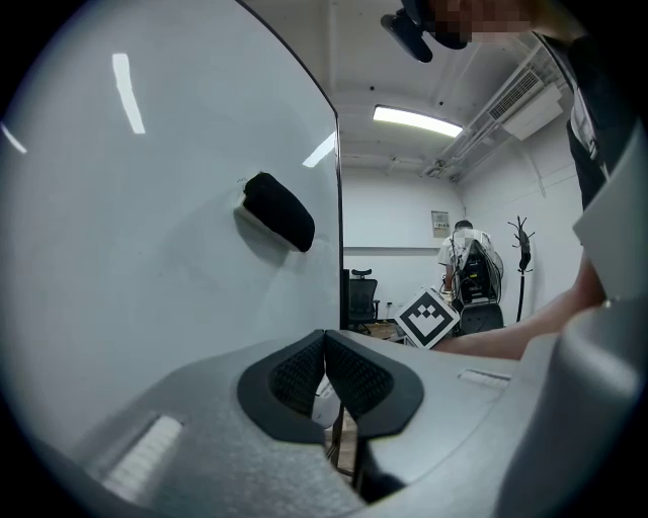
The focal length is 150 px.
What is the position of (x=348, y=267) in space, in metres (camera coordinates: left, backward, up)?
(-0.450, -2.758, -0.201)

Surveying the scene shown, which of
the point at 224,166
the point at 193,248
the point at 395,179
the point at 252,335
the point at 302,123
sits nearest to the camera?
the point at 193,248

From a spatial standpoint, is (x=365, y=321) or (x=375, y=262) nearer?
(x=365, y=321)

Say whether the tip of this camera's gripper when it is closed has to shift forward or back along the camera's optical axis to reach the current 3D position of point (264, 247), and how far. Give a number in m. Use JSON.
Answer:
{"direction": "forward", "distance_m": 0.082}

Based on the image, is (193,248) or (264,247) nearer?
(193,248)

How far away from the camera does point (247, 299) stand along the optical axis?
6.47 inches

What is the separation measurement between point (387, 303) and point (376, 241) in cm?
118.1

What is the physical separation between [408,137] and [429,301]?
3.007m

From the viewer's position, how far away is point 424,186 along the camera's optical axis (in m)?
2.636

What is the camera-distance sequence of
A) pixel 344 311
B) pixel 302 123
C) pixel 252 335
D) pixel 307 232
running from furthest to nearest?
pixel 344 311, pixel 302 123, pixel 307 232, pixel 252 335

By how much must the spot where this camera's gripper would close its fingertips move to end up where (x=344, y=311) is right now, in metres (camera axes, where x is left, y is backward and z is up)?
(-0.051, -0.313, -0.104)

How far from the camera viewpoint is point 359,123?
187.9 cm

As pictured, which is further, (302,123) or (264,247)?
(302,123)

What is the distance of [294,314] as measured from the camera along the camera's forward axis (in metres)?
0.238

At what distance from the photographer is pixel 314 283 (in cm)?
29.8

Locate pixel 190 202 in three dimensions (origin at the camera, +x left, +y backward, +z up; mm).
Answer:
(123, -110, 50)

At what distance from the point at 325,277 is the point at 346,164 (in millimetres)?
3003

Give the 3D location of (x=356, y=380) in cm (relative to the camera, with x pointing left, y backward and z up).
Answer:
(-1.8, -7.0, -6.9)

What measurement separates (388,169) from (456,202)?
1665mm

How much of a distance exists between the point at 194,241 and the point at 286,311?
15.7 cm

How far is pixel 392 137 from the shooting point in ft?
6.734

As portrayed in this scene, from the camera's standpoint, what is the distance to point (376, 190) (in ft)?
8.926

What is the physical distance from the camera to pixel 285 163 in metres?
0.227

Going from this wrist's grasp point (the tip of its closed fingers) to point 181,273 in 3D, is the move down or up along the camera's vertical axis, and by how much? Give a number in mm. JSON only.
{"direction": "up", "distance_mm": 39}

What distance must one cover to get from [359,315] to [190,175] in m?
2.504

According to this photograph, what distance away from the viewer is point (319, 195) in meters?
0.328

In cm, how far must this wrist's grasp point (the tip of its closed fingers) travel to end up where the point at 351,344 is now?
3.0
